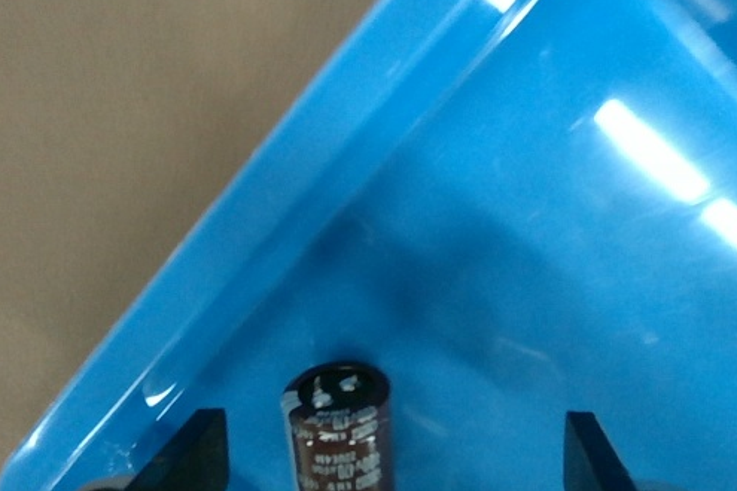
the capacitor at (335, 403) range from camera (mm): 153
Gripper-view vertical move to the capacitor at (335, 403): up
required lateral move for the capacitor at (335, 403): left
